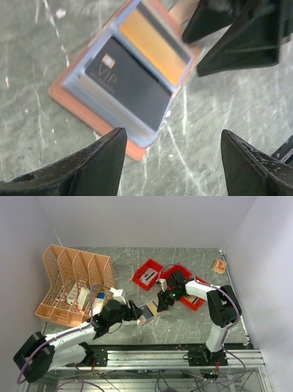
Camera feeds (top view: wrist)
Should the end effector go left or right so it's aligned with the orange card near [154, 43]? left
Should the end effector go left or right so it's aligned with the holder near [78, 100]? left
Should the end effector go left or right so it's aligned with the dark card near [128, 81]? left
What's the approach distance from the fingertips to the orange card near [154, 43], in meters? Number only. 0.135
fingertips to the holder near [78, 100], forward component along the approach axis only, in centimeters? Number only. 5.5
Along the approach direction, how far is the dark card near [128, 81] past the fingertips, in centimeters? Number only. 8.0
